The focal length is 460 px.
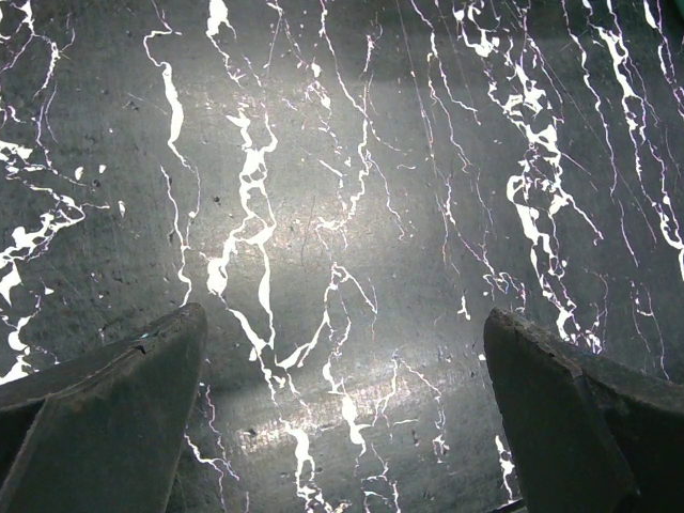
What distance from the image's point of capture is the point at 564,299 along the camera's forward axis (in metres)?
0.332

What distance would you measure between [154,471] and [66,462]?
1.47 inches

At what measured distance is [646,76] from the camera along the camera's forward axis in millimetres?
387

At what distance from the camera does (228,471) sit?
0.831 ft

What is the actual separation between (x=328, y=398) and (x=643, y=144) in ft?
1.081

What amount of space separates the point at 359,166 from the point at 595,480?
0.243 m

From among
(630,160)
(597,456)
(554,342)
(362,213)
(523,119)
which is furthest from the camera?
(630,160)

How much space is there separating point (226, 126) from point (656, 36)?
384mm

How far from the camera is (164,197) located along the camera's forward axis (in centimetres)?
26.4

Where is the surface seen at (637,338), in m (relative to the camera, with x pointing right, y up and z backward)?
(0.227, -0.063, -0.346)

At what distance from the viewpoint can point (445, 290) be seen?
30.5cm

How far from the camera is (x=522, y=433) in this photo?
0.117m

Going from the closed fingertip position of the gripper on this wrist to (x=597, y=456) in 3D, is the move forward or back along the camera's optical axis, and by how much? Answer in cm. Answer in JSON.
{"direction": "back", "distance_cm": 6.9}

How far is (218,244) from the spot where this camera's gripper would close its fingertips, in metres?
0.142

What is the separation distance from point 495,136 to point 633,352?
195 mm

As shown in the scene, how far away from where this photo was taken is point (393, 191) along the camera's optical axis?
0.305 m

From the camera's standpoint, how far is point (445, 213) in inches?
12.33

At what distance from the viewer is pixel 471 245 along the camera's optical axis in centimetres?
31.6

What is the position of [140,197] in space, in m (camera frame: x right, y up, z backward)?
(-0.112, 0.033, -0.260)

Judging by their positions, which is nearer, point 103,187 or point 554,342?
point 554,342

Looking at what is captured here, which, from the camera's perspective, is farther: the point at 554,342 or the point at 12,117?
the point at 12,117

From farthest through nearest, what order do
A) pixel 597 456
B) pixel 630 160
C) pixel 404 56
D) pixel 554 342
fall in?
pixel 630 160
pixel 404 56
pixel 554 342
pixel 597 456

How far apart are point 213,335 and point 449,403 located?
15.5 cm

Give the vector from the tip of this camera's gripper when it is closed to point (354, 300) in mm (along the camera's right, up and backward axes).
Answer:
(7, -8, -138)

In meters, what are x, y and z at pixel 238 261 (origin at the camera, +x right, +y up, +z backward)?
(-0.060, -0.003, -0.270)

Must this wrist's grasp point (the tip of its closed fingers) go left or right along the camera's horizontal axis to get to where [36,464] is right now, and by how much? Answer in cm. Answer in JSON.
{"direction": "left", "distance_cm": 4.7}

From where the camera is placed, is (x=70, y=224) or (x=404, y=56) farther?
(x=404, y=56)
